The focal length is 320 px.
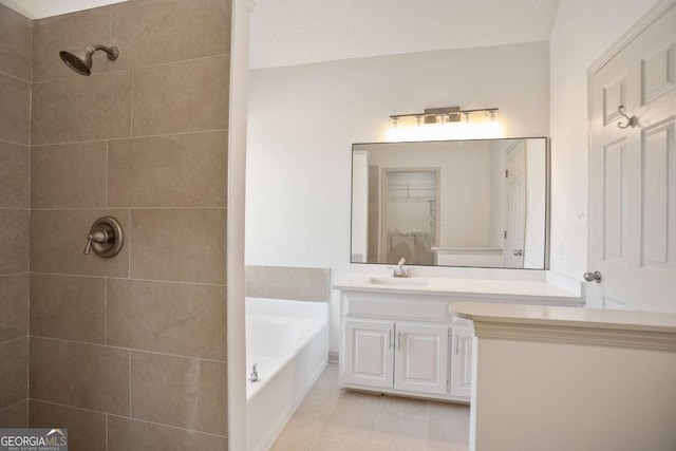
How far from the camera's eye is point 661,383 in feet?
2.79

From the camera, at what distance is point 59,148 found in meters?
1.18

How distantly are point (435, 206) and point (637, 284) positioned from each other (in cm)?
144

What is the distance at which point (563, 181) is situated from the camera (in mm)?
2254

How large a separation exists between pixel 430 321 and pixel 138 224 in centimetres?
185

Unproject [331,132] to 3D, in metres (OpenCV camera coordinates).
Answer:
(-0.06, -0.84, 2.88)

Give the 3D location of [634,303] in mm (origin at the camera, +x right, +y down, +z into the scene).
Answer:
(1331, 351, 1422)

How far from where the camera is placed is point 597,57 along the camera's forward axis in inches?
68.9

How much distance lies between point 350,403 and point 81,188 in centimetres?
203

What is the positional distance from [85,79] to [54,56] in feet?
0.60

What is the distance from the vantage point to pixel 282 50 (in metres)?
2.78

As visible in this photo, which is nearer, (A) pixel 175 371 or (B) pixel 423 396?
(A) pixel 175 371

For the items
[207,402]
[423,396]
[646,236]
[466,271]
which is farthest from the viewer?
[466,271]

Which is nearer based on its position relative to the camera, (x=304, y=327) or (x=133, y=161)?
(x=133, y=161)

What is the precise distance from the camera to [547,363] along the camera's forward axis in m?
0.92

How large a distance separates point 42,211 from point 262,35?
2.14 meters

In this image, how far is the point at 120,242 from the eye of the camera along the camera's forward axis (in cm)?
110

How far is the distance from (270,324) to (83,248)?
1.84 metres

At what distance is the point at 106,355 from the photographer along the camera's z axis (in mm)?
1124

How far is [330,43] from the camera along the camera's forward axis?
2.67 metres

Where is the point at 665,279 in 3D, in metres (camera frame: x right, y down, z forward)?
(1.28, 0.21, 1.24)

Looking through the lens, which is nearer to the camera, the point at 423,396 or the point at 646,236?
the point at 646,236

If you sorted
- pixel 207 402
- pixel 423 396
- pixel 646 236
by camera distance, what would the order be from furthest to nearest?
pixel 423 396, pixel 646 236, pixel 207 402
